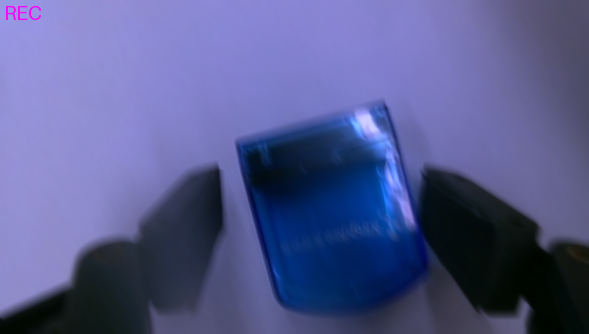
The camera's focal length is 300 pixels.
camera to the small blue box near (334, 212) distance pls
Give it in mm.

~92 mm.

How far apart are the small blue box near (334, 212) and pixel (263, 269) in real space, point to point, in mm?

~40 mm.

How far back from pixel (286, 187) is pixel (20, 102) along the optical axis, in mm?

~44 mm.

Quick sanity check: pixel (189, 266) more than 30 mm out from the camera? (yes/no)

Yes.

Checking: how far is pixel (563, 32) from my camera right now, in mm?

~109 mm.

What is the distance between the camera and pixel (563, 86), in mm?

~106 mm.

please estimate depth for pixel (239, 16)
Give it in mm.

~129 mm.

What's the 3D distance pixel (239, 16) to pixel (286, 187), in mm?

~82 mm.

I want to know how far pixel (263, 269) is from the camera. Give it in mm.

~113 mm.

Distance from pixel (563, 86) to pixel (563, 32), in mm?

~21 mm.

